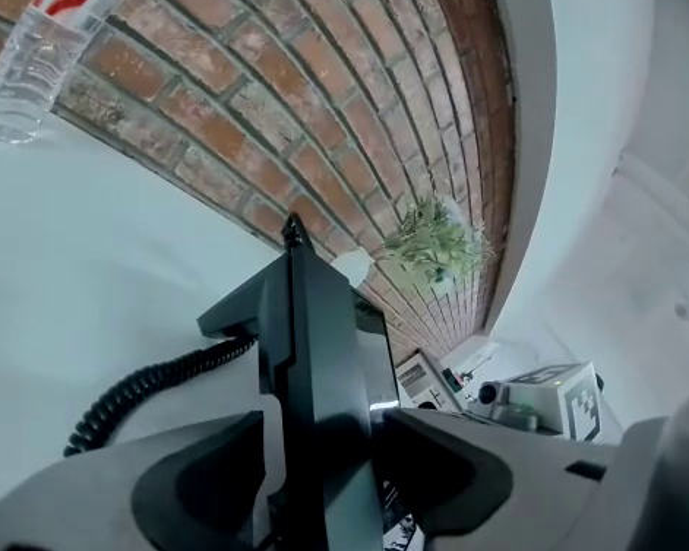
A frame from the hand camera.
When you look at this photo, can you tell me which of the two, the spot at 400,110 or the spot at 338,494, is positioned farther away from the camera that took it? The spot at 400,110.
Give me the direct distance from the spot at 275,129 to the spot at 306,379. 34.9 cm.
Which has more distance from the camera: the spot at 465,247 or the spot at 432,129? The spot at 432,129.
